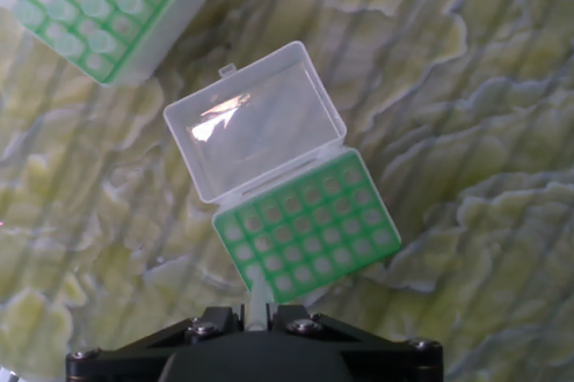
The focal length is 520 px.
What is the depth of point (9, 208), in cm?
53.7
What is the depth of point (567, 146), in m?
0.519
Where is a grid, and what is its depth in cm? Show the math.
Pixel: (309, 232)
Edges: (238, 267), (378, 197)
Span in pixels = sqrt((378 - 238)^2 + (267 - 197)^2) = 157 px
True span: about 12.0 cm
Distance from the camera = focal length * true span / span in pixels = 520 * 12.0 / 157 = 39.7 cm
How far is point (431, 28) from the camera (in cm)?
50.2
